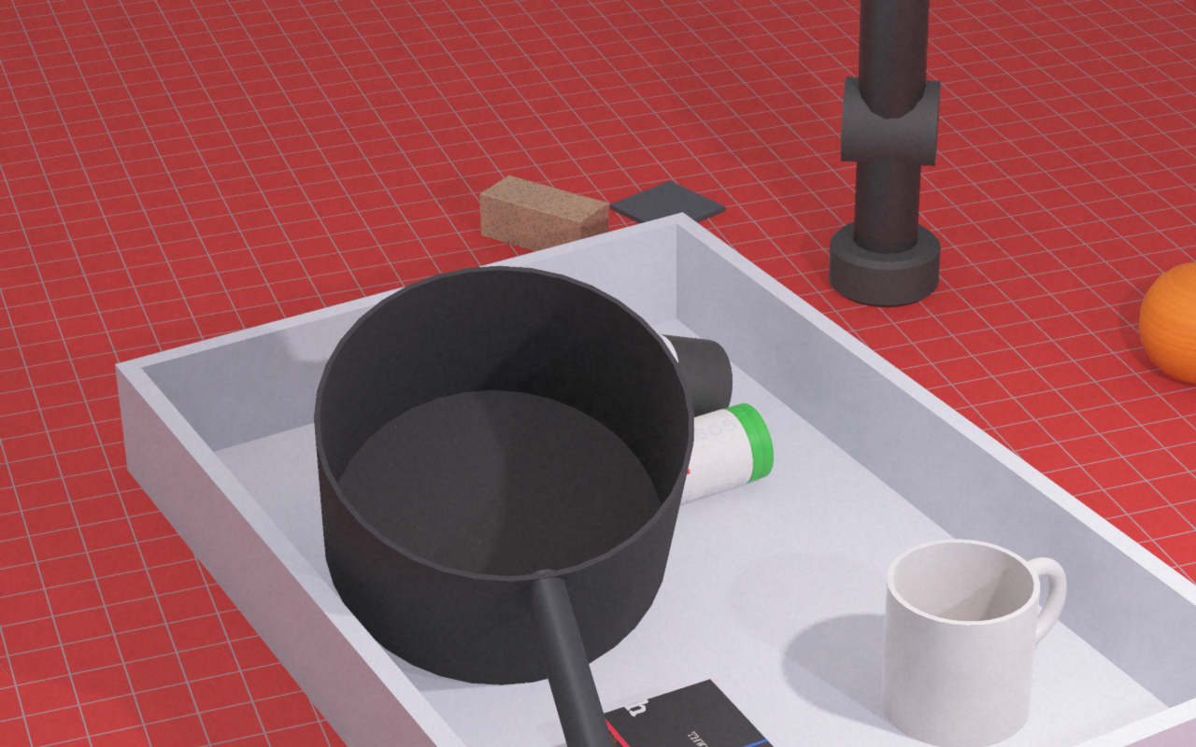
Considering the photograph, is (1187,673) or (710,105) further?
(710,105)

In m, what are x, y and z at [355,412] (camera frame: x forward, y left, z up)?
(1.466, 0.135, -0.022)

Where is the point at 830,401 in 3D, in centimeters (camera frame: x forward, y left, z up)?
(162.7, -14.3, -1.7)

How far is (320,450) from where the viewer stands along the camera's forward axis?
4.474ft

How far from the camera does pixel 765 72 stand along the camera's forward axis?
215.0 cm

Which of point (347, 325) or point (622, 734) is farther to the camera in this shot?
point (347, 325)

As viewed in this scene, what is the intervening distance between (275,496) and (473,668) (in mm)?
240

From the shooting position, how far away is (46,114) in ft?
6.880

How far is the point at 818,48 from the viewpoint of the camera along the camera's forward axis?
7.196 feet

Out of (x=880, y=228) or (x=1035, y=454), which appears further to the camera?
(x=880, y=228)

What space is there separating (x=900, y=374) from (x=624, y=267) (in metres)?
0.248

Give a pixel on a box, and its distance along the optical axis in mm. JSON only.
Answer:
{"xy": [539, 215], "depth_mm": 1858}

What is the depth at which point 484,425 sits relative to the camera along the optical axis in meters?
1.514

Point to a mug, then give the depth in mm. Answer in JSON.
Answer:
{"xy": [962, 659], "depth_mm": 1341}

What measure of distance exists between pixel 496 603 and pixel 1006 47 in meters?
1.007

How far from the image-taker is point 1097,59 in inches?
85.22

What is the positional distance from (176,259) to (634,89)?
44.0 cm

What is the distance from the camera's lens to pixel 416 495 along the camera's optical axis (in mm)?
1483

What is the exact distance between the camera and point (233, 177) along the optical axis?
6.528ft
